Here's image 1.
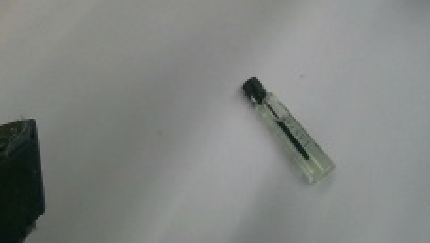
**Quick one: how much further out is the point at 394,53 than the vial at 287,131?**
It's 3.5 centimetres deeper.

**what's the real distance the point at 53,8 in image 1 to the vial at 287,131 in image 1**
About 13.0 centimetres.

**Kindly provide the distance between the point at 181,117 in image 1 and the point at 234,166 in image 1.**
Best guess: 3.2 centimetres.

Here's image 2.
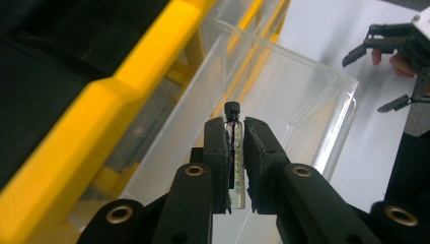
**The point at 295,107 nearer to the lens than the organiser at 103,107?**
nope

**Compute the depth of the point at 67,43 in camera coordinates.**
Maybe 10.2 centimetres.

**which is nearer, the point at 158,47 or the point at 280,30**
Looks like the point at 158,47.

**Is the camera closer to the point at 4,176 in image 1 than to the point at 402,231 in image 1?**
yep

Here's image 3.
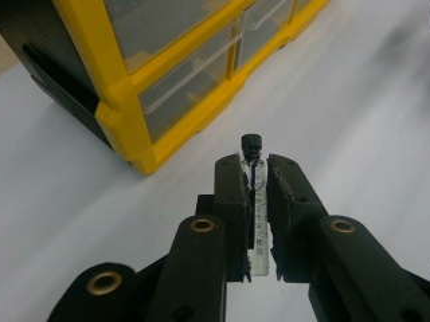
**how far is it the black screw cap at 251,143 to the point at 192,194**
The distance is about 19.5 centimetres.

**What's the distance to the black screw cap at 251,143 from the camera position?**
Roughly 9.8 centimetres.

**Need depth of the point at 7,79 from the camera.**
The camera is 33.3 centimetres from the point at 7,79.

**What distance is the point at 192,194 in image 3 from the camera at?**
Somewhere near 28.6 centimetres.

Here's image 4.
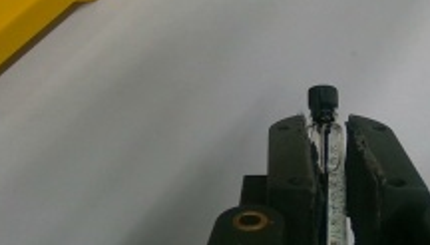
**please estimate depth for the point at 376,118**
18.1 centimetres, roughly.

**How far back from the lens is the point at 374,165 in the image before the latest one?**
Its depth is about 30.6 centimetres.

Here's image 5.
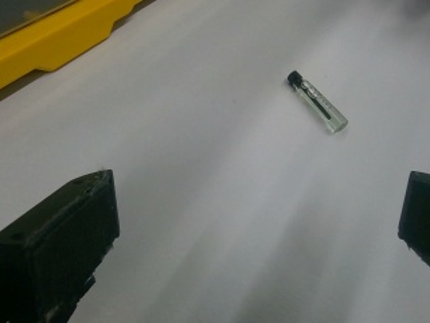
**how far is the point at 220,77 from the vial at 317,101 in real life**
6.8 centimetres or so.

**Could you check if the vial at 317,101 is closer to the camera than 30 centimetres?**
yep

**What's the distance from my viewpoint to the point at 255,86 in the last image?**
Its depth is about 20.1 centimetres.

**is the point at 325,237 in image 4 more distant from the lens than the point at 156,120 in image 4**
nope

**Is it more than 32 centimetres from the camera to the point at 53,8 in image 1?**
nope

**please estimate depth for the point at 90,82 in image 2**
The point at 90,82 in image 2 sits about 8.7 centimetres away.

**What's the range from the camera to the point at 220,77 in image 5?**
Depth: 20.5 centimetres.

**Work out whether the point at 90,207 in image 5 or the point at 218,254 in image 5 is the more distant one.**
Farther: the point at 218,254 in image 5

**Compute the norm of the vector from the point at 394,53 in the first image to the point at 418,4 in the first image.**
The distance is about 4.5 centimetres.

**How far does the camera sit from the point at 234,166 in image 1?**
Roughly 16.9 centimetres.

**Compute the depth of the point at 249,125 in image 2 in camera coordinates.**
Somewhere near 9.5 centimetres.

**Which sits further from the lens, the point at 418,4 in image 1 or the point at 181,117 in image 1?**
The point at 418,4 in image 1 is farther.

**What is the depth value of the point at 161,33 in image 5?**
23.1 centimetres or so.

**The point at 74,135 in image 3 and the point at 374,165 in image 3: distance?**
They're about 31.9 centimetres apart.

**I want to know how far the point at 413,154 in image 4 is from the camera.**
About 17.4 centimetres.

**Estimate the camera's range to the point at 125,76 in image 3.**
16.9 centimetres from the camera.

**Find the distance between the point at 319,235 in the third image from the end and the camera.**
That's 6.9 centimetres.

